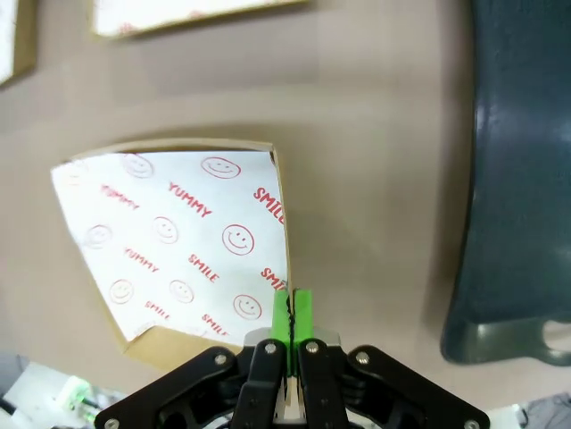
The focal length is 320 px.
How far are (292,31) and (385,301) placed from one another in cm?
17.1

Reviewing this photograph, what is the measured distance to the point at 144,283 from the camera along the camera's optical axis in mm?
181

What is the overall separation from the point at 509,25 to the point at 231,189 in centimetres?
17.6

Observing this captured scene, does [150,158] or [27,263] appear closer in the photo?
[150,158]

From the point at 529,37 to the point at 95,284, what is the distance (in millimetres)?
351

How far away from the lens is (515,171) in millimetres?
156

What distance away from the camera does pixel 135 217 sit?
15.7 cm

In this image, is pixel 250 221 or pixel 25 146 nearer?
pixel 250 221

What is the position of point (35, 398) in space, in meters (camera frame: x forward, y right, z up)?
(0.397, -0.471, -0.326)

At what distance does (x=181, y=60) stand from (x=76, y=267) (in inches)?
7.33

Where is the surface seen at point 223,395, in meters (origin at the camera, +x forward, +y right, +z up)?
(0.093, -0.022, -0.056)

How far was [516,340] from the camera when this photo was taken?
0.18m

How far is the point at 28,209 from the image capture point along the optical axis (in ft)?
0.70

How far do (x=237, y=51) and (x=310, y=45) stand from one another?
0.128ft

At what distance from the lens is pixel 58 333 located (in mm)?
269

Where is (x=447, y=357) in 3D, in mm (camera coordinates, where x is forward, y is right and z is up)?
(180, 102, -87)

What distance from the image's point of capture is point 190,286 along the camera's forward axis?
0.17 metres

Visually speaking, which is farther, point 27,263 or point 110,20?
point 27,263

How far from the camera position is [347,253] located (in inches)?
7.58

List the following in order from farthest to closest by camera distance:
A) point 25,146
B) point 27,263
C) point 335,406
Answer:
point 27,263 → point 25,146 → point 335,406

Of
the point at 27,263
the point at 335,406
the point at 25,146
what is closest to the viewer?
the point at 335,406

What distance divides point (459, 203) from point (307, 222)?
9.2 cm

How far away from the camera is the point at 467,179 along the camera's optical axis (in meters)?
0.17
